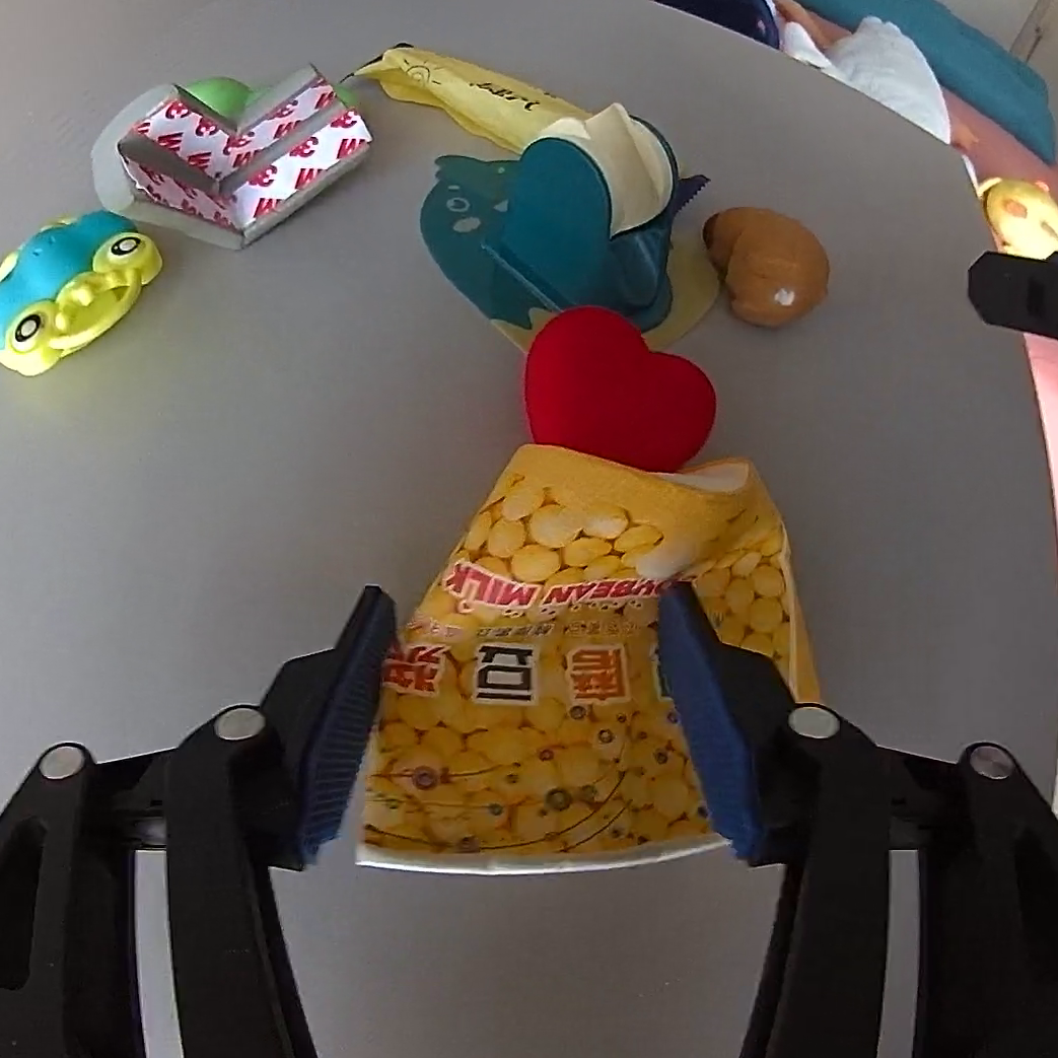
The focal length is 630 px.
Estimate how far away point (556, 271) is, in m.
0.172
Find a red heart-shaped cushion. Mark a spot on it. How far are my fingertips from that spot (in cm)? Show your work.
Where the fingertips would meet: pixel (528, 627), depth ≈ 13.1 cm
Red heart-shaped cushion: pixel (597, 392), depth ≈ 14.1 cm
Ahead = object depth - fingertip depth = 14.1 - 13.1 = 1.0 cm
Right of the fingertips ≈ 1.6 cm
Down from the fingertips ≈ -5.1 cm
Distance = sqrt(ahead^2 + right^2 + down^2) = sqrt(1.0^2 + 1.6^2 + (-5.1)^2) = 5.4 cm
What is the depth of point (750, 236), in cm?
17.9
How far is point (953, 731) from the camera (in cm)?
13.7
